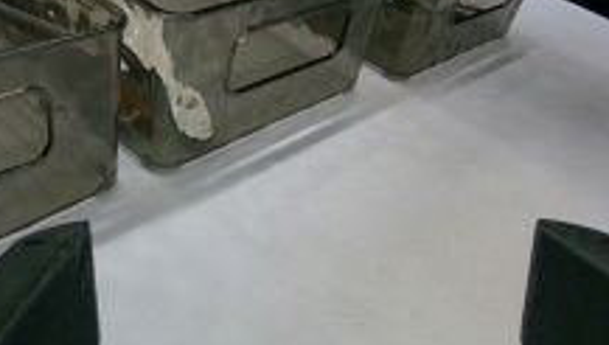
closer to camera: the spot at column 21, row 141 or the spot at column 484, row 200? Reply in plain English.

Going with the spot at column 21, row 141.

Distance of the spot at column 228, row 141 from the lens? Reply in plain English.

Estimated at 29.3 centimeters.

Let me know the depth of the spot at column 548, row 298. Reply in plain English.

9.4 centimeters, roughly.

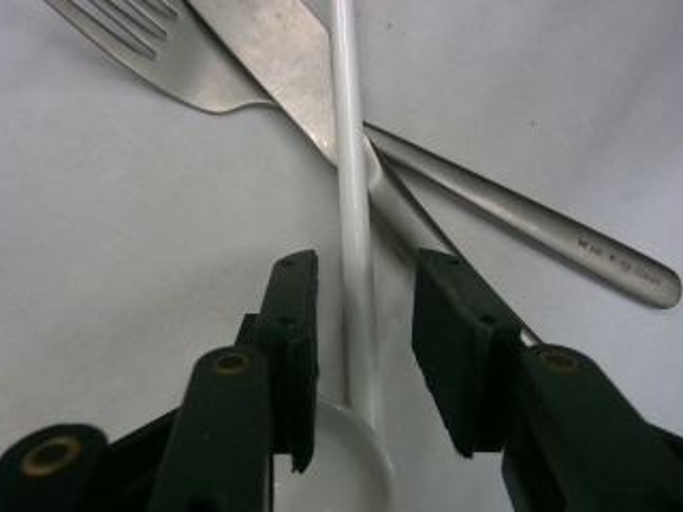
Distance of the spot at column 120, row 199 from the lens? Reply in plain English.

Estimated at 10.8 centimeters.

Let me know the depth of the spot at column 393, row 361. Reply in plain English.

11.9 centimeters, roughly.

